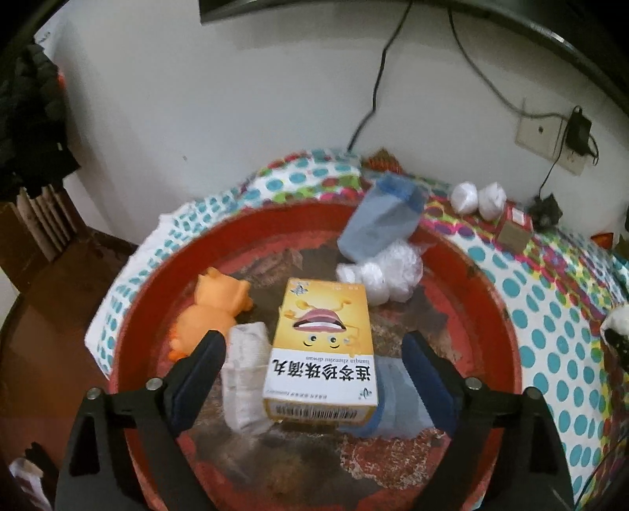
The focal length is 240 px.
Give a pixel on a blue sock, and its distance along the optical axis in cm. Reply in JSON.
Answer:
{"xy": [397, 397], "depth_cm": 11.5}

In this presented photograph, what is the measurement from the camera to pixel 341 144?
405 mm

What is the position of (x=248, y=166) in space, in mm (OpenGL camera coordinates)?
(-151, 232, -514)

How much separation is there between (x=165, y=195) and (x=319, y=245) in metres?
0.712

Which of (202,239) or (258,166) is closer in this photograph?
(202,239)

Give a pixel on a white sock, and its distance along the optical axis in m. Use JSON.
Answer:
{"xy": [246, 373], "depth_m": 0.126}

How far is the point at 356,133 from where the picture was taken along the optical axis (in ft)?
1.242

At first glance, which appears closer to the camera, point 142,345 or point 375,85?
point 142,345

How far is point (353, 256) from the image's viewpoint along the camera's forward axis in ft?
0.728

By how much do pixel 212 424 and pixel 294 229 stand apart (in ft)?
0.716

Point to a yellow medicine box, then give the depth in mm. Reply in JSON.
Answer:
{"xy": [320, 346], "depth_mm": 115}

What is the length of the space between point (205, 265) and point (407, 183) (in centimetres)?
22.0

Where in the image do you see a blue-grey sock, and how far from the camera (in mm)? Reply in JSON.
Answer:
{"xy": [379, 221], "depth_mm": 209}

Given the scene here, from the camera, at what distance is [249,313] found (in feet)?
0.695

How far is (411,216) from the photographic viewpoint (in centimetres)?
21.5

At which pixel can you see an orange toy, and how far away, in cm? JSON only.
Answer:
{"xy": [210, 310], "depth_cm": 16.6}

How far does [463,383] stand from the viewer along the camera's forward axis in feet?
0.211

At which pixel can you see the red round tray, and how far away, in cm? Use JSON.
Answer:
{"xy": [499, 314], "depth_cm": 15.2}

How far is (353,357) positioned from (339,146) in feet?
1.321

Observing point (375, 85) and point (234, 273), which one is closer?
point (234, 273)

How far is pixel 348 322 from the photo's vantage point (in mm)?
130

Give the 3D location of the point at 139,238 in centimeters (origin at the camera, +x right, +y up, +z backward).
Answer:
(-93.5, 15.4, -105.1)

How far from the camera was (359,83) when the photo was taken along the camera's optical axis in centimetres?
30.9
